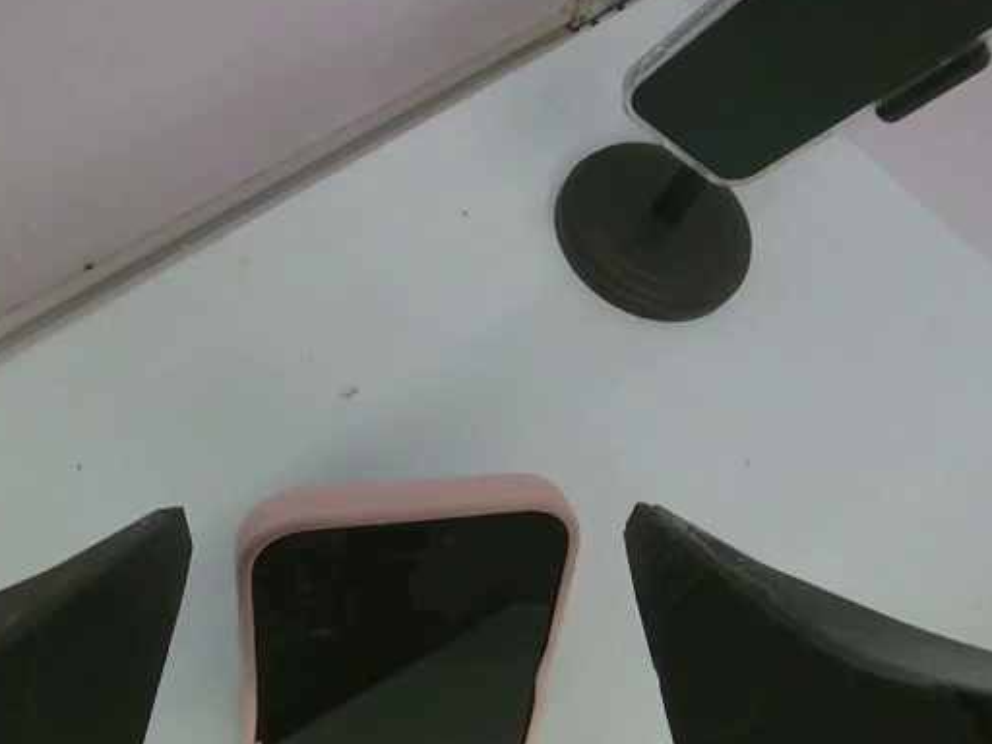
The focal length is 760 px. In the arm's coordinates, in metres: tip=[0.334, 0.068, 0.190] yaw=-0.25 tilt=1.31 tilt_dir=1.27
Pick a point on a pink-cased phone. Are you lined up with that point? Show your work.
Pink-cased phone: pixel (320, 510)
Where the gripper would land if it went straight down: (395, 522)
Error right in the picture ≈ -0.016 m
Error up in the picture ≈ 0.002 m
Picture right, in the arm's axes = (cos(yaw), sin(yaw)) = (cos(-0.25), sin(-0.25)) = (0.969, -0.247)
Picture up, in the arm's axes = (-sin(yaw), cos(yaw)) = (0.247, 0.969)
Move = error right * picture right + error up * picture up = -0.016 * (0.969, -0.247) + 0.002 * (0.247, 0.969) = (-0.015, 0.006) m
Target = tip + move = (0.334, 0.068) + (-0.015, 0.006) = (0.319, 0.074) m
Distance to move = sqrt((-0.015)^2 + 0.006^2) = 0.016 m
Lined up (within 0.02 m)? 0.016 < 0.02, so yes
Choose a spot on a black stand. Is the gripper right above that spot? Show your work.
Black stand: pixel (655, 239)
Where the gripper would land if it went straight down: (395, 522)
Error right in the picture ≈ 0.165 m
Error up in the picture ≈ 0.209 m
Picture right, in the arm's axes = (cos(yaw), sin(yaw)) = (cos(-0.25), sin(-0.25)) = (0.969, -0.247)
Picture up, in the arm's axes = (-sin(yaw), cos(yaw)) = (0.247, 0.969)
Move = error right * picture right + error up * picture up = 0.165 * (0.969, -0.247) + 0.209 * (0.247, 0.969) = (0.212, 0.162) m
Target = tip + move = (0.334, 0.068) + (0.212, 0.162) = (0.546, 0.230) m
Distance to move = sqrt(0.212^2 + 0.162^2) = 0.267 m
Lined up (within 0.02 m)? 0.267 >= 0.02, so no
